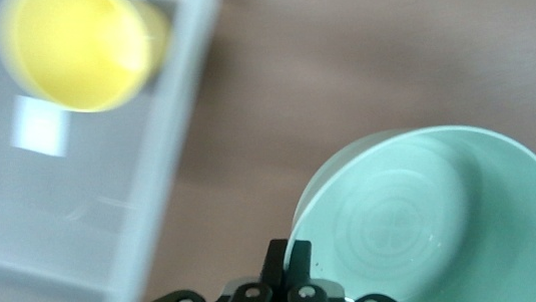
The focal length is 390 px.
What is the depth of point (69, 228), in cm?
34.3
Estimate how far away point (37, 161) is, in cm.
32.5
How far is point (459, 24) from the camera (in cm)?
30.5
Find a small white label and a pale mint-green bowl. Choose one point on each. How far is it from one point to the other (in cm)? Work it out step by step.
Small white label: at (40, 130), depth: about 31.8 cm
Pale mint-green bowl: at (445, 220), depth: about 20.9 cm
Difference in the image plane: about 30.0 cm
Depth difference = 31.8 - 20.9 = 10.9 cm
Total distance = sqrt(difference in the image plane^2 + depth difference^2) = sqrt(30.0^2 + 10.9^2) = 31.9 cm
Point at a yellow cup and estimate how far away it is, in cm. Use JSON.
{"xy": [80, 44], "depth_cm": 26.8}
